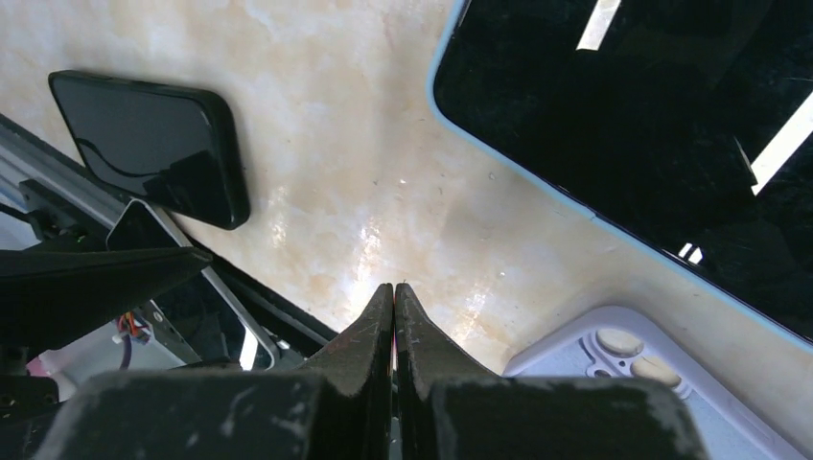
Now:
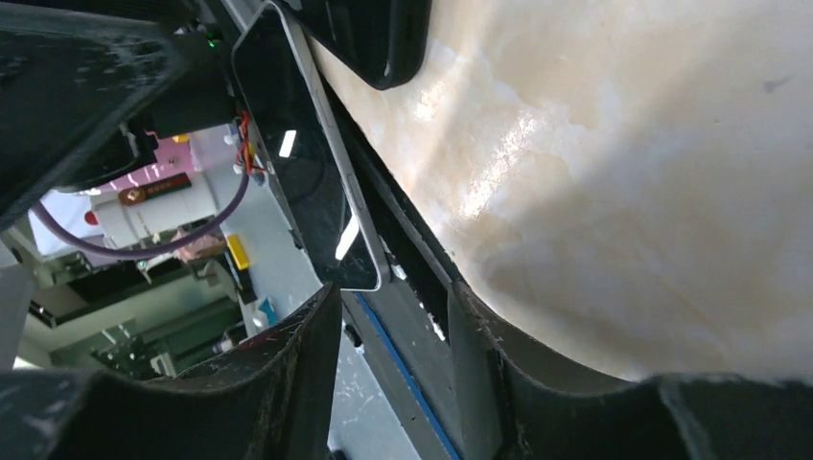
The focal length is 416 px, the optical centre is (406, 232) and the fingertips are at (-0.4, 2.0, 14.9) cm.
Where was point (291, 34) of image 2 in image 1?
[158, 216]
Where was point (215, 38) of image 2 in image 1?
[80, 235]
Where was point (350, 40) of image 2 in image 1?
[190, 204]
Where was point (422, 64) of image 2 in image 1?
[251, 210]
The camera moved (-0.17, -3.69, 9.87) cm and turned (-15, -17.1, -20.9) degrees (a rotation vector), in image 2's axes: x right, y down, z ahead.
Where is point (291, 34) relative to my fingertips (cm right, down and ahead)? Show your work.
In image 1: (158, 216)
Lens distortion: too large to triangulate
Depth by eye ≈ 18.3 cm
Right of the camera = (x - centre x) × depth / focal length = (291 - 406) × 18.3 / 416 = -5.1 cm
Down from the camera = (y - centre y) × depth / focal length = (34 - 232) × 18.3 / 416 = -8.7 cm
From the fingertips = (right, down, depth) - fingertips = (-5.1, -8.7, 18.3) - (-0.4, 2.0, 14.9) = (-4.7, -10.7, 3.4) cm
Is that point where the fingertips would close? no
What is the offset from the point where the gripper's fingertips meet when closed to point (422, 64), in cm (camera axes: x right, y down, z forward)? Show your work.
In image 1: (251, 210)
Lens distortion: small
Corrected for the turn = (251, 210) rotated by (15, 17.1, 20.9) degrees = (412, 70)
Disparity in x = 412 - 422 = -10 px
Pixels from centre = 412 - 406 = 6 px
Depth = (focal length × move right - pixels from centre × move ahead) / disparity = (416 × (-0.17) - 6 × 9.87) / (-10) = (-70.72 - 59.22) / (-10) = -129.94 / (-10) = 13.0 cm
Right of the camera = (x - centre x) × depth / focal length = (422 - 406) × 13.0 / 416 = 0.5 cm
Down from the camera = (y - centre y) × depth / focal length = (64 - 232) × 13.0 / 416 = -5.2 cm
From the fingertips = (right, down, depth) - fingertips = (0.5, -5.2, 13.0) - (-0.4, 2.0, 14.9) = (0.9, -7.2, -1.9) cm
Is that point where the fingertips would close? no
